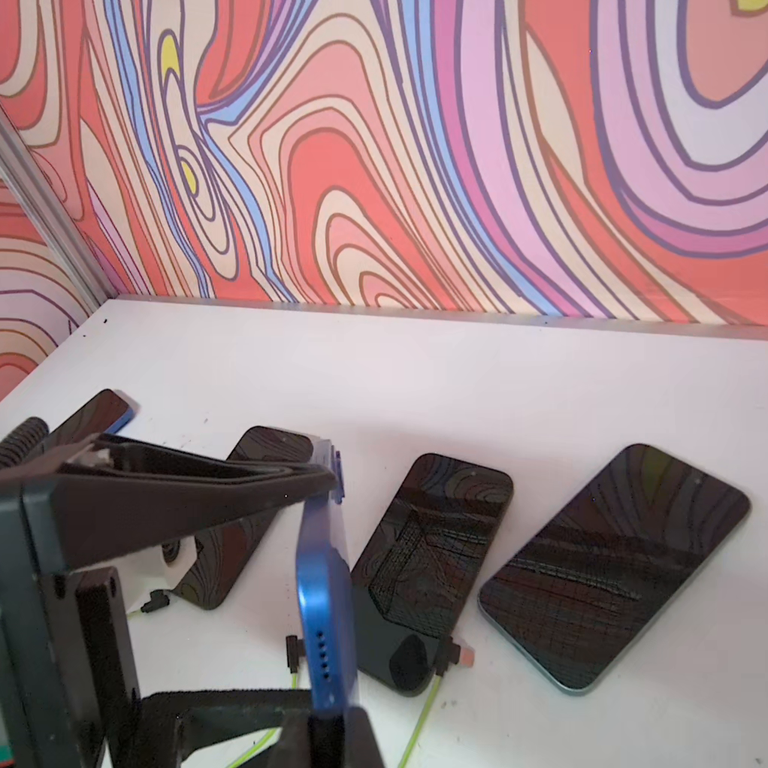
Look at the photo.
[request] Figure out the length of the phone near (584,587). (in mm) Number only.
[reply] 151
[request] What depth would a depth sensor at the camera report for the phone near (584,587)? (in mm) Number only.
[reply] 281
